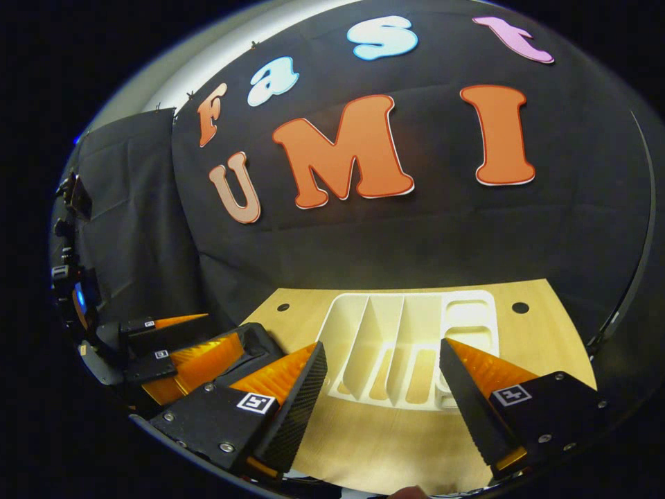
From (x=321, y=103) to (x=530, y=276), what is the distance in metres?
0.83

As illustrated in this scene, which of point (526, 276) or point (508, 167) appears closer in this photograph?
point (508, 167)

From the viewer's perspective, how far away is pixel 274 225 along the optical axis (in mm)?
773

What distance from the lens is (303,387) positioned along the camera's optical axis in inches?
3.73

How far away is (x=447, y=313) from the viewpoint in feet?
1.10

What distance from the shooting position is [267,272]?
966mm

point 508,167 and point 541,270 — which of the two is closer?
point 508,167

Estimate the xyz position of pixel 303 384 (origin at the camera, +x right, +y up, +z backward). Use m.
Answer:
(-0.019, -0.078, -0.094)

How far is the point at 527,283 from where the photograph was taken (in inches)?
19.26

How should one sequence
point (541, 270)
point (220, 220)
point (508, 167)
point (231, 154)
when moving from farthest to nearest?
point (220, 220), point (231, 154), point (541, 270), point (508, 167)

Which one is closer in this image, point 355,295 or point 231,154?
point 355,295

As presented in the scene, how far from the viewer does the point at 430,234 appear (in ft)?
1.80

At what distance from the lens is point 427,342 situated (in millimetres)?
454

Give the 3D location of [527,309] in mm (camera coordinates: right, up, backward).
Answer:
(515, -185, -404)

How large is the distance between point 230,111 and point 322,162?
1.586 ft

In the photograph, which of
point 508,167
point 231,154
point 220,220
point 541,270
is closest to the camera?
point 508,167

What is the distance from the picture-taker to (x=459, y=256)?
1.809 ft

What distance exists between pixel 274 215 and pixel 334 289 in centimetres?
39.5

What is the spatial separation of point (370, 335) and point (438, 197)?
1.322 feet

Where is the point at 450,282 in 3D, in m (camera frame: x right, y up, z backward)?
(0.369, -0.118, -0.622)

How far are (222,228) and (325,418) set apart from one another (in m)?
0.90

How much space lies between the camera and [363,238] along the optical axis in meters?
0.65

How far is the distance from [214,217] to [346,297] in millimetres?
760
